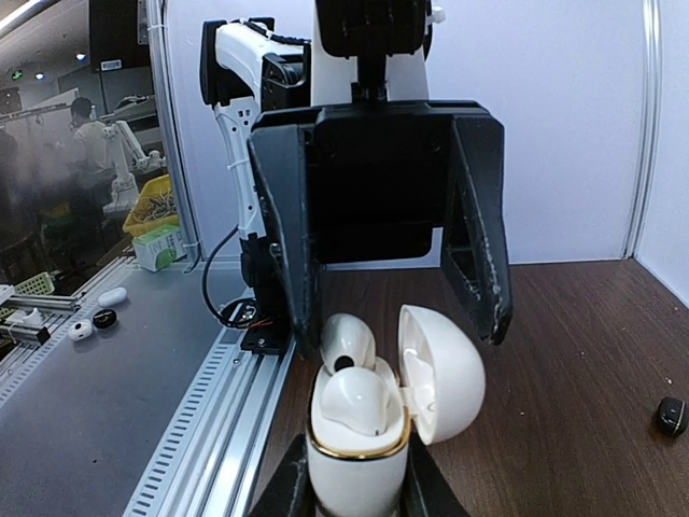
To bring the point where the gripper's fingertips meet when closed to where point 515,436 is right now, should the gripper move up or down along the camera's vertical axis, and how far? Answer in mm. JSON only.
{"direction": "down", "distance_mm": 141}

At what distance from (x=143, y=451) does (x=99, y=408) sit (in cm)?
11.8

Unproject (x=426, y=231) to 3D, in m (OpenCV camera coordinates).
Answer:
(0.034, -0.011, 0.160)

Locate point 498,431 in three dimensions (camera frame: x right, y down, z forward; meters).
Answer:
(0.163, 0.191, 0.345)

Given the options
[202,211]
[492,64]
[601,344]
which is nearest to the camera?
[601,344]

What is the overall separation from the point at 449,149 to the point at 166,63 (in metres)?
0.717

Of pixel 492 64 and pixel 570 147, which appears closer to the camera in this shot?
pixel 492 64

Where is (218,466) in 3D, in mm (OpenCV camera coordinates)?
(-141, 226, 329)

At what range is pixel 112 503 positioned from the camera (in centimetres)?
26.6

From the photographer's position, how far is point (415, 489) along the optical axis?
0.065 metres

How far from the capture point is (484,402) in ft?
1.267

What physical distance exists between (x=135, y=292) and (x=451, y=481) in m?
0.684

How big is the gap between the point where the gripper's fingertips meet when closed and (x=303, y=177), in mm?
82

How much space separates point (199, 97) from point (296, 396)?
1.910 ft

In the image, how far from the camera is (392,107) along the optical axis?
0.136 metres

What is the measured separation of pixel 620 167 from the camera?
2.042 ft

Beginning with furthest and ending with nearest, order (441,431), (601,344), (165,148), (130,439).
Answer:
(165,148) > (601,344) > (130,439) > (441,431)

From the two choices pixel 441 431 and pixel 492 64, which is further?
pixel 492 64

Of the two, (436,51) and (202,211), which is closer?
(436,51)

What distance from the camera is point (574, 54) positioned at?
53.9 cm

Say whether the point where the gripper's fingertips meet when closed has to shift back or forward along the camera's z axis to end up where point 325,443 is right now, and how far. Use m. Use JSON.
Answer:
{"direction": "back", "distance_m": 0.029}

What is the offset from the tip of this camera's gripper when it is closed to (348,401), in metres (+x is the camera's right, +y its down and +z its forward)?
(-0.002, -0.027, -0.025)

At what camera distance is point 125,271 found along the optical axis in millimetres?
771

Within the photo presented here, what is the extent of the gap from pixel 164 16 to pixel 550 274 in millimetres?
923

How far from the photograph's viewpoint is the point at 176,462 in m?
0.326

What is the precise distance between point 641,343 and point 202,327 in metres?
0.697

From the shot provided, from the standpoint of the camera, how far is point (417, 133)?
0.130 m
